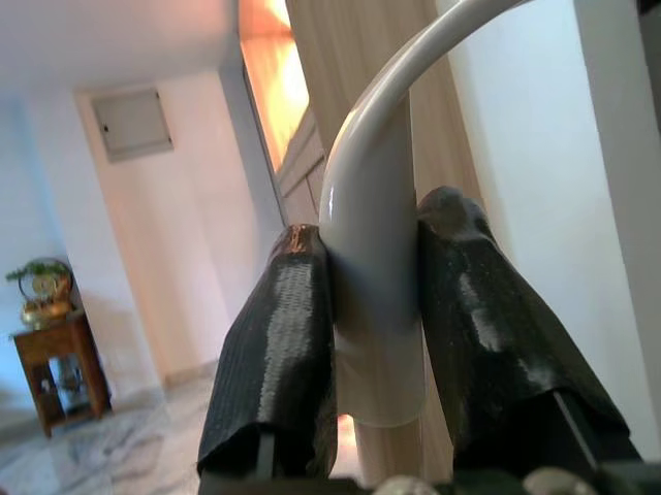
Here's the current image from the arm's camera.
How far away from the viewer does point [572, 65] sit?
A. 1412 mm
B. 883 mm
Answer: B.
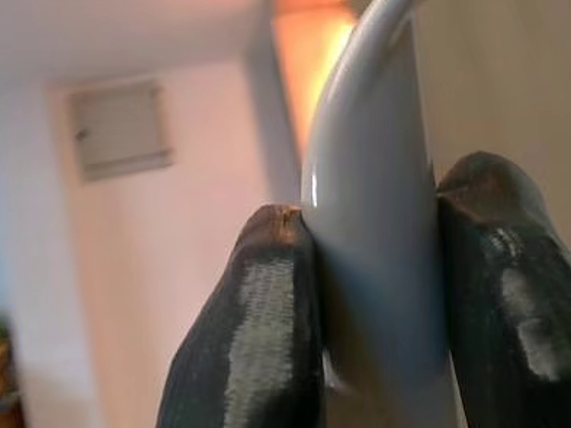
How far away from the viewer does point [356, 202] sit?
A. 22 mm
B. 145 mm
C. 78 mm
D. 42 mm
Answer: C.
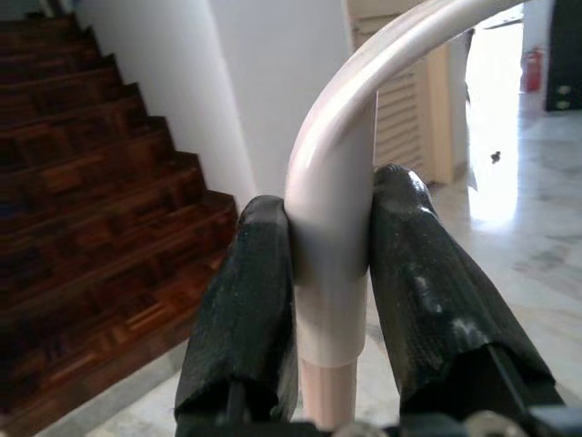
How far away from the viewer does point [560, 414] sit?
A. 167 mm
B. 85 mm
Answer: B.
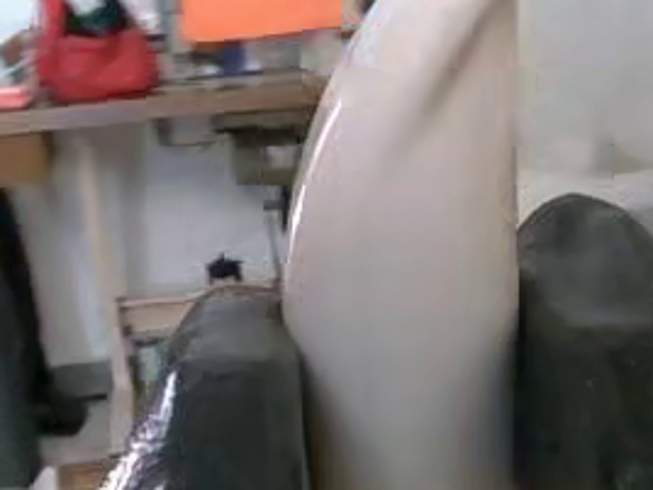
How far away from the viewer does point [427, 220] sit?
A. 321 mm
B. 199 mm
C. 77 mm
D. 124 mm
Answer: C.
